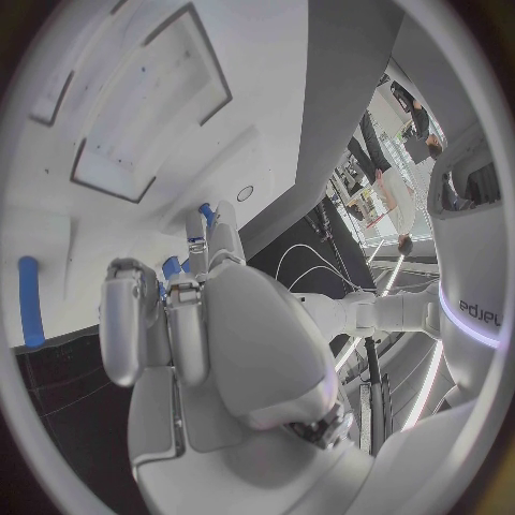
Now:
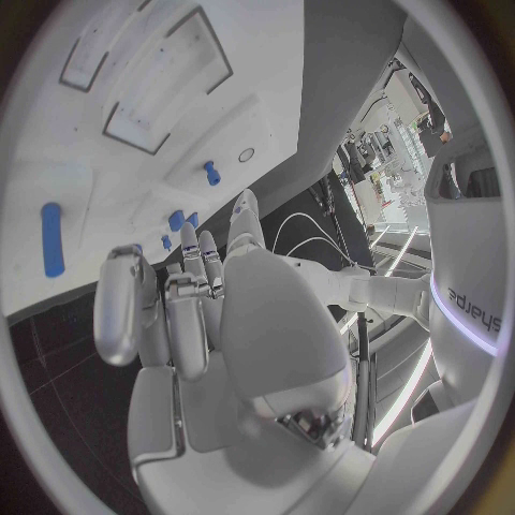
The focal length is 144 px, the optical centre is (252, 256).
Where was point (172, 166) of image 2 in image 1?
[162, 212]
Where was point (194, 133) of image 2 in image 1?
[186, 173]
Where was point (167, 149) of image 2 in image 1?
[156, 193]
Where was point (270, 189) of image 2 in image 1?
[268, 223]
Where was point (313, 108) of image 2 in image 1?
[312, 137]
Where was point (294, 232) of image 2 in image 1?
[294, 265]
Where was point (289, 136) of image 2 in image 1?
[287, 169]
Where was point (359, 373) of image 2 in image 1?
[372, 397]
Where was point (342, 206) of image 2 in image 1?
[338, 229]
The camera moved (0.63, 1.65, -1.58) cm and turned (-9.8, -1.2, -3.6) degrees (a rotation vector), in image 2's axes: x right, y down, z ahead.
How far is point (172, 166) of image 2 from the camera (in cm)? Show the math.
Same point in image 1: (162, 212)
Lens distortion: too large to triangulate
Depth by eye ≈ 11.6 cm
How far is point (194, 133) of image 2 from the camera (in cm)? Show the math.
Same point in image 1: (186, 173)
Lens distortion: too large to triangulate
Depth by eye ≈ 9.8 cm
